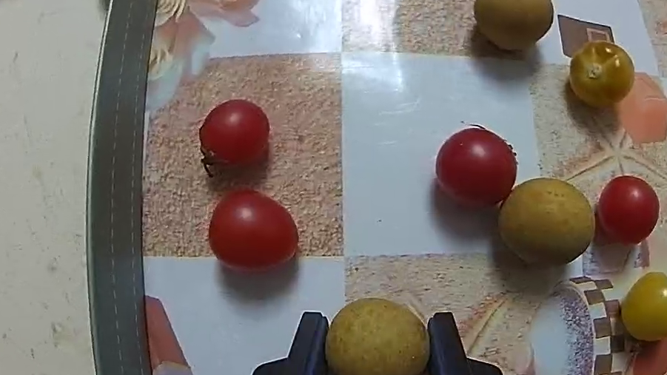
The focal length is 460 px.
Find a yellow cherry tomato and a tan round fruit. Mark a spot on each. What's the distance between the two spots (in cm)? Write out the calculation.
Yellow cherry tomato: at (655, 306), depth ≈ 12.0 cm
Tan round fruit: at (375, 346), depth ≈ 10.3 cm
Offset across the image ≈ 8.6 cm
Depth offset = 12.0 − 10.3 = 1.7 cm
Total distance = √(offset across the image² + depth offset²) = √(8.6² + 1.7²) = 8.8 cm
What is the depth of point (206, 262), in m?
0.13
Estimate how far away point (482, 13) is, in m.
0.14
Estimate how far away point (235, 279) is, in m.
0.13
